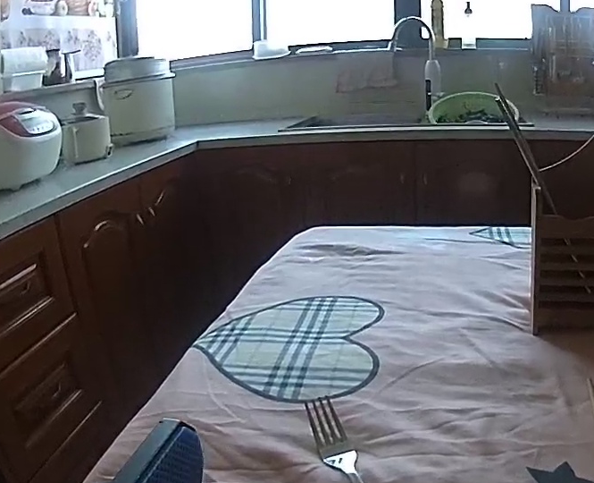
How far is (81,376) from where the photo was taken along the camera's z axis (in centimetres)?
121.7

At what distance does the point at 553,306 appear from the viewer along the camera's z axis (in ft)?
1.544

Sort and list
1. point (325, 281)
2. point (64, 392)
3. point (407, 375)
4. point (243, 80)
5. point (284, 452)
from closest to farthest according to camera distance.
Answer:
point (284, 452)
point (407, 375)
point (325, 281)
point (64, 392)
point (243, 80)

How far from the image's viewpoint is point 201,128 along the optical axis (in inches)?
84.96

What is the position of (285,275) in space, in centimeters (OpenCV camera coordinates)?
(-1.5, 4.2, 69.7)

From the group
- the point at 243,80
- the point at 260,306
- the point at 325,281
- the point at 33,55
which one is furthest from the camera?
the point at 243,80

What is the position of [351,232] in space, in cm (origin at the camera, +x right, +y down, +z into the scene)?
(8.2, -1.4, 82.9)

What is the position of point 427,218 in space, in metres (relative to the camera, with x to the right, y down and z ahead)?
(0.401, -0.071, 1.663)

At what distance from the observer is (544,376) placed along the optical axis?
407mm

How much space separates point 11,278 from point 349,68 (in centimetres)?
155.7

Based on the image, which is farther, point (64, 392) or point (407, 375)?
point (64, 392)

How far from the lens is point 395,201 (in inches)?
65.87

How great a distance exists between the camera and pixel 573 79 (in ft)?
5.713

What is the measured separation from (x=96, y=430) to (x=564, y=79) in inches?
73.24

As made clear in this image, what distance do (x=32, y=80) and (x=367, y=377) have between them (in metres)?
1.785

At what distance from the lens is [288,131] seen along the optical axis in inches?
71.82

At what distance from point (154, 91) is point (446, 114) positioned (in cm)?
103.7

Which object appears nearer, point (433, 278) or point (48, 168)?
point (433, 278)

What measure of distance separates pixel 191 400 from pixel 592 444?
30.8 cm

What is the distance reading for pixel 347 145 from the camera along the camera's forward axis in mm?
1657

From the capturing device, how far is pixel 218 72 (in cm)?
232.7

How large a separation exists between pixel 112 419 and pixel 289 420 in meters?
1.086

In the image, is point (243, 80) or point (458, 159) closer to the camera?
point (458, 159)
